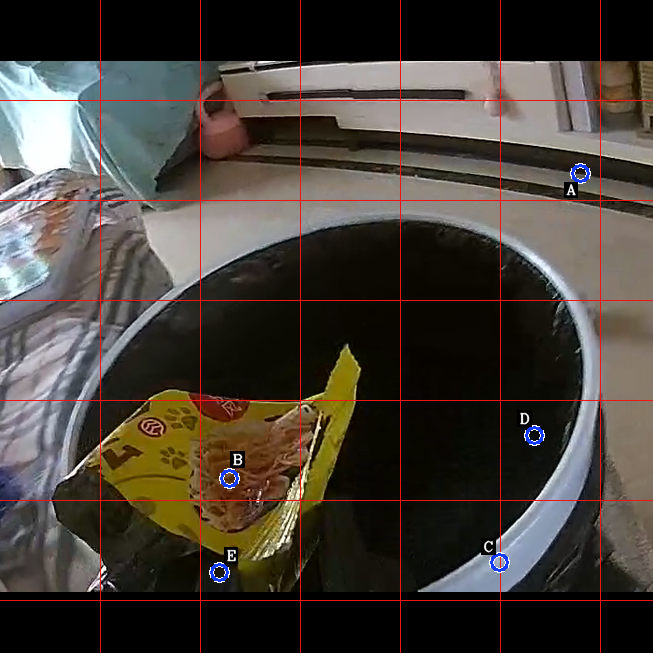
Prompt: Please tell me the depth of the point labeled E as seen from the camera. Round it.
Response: 3 inches.

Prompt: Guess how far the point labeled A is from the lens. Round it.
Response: 47 inches.

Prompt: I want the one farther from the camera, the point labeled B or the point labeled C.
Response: The point labeled C.

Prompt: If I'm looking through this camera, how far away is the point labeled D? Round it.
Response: 8 inches.

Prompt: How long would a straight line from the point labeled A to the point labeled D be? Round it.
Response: 46 inches.

